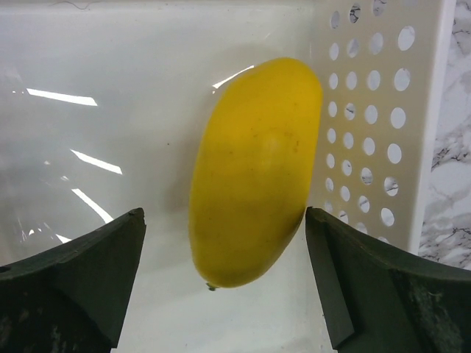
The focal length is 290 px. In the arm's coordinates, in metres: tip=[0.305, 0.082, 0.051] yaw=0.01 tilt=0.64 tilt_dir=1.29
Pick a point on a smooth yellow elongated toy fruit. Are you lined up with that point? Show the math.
Smooth yellow elongated toy fruit: at (251, 185)
Going straight down, the gripper lands at: (226, 216)
Gap right in the picture: about 0.007 m
Gap up in the picture: about 0.023 m
Picture right, in the arm's axes = (cos(yaw), sin(yaw)) = (cos(0.01), sin(0.01)) = (1.000, 0.010)
Picture up, in the arm's axes = (-sin(yaw), cos(yaw)) = (-0.010, 1.000)
Move = gap right * picture right + gap up * picture up = 0.007 * (1.000, 0.010) + 0.023 * (-0.010, 1.000) = (0.007, 0.023) m
Target = tip + move = (0.305, 0.082) + (0.007, 0.023) = (0.312, 0.105) m
Length of the move = sqrt(0.007^2 + 0.023^2) = 0.024 m
Lined up (within 0.02 m)? 0.024 >= 0.02, so no
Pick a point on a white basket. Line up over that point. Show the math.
White basket: at (110, 81)
Going straight down, the gripper lands at: (226, 216)
Gap right in the picture: about -0.055 m
Gap up in the picture: about 0.070 m
Picture right, in the arm's axes = (cos(yaw), sin(yaw)) = (cos(0.01), sin(0.01)) = (1.000, 0.010)
Picture up, in the arm's axes = (-sin(yaw), cos(yaw)) = (-0.010, 1.000)
Move = gap right * picture right + gap up * picture up = -0.055 * (1.000, 0.010) + 0.070 * (-0.010, 1.000) = (-0.056, 0.069) m
Target = tip + move = (0.305, 0.082) + (-0.056, 0.069) = (0.249, 0.151) m
Length of the move = sqrt((-0.056)^2 + 0.069^2) = 0.089 m
Lined up to begin with (within 0.02 m)? 0.089 >= 0.02, so no
